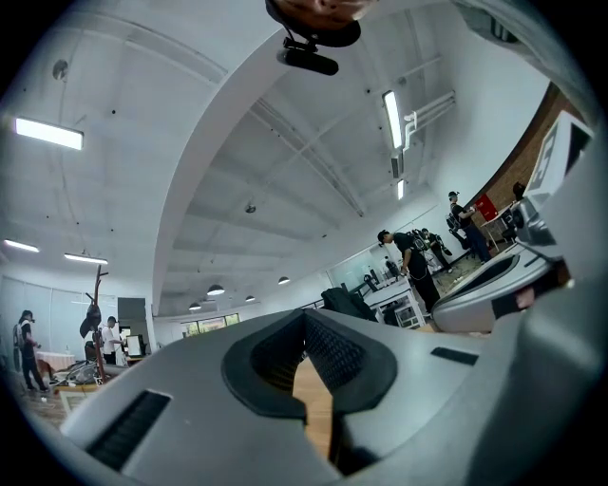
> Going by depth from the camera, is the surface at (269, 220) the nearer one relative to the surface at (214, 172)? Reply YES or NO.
NO
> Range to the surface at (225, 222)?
3.33 m
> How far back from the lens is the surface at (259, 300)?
6.28 m
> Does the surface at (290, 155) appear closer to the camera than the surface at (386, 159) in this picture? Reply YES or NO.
YES
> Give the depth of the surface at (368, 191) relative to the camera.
4.32 m
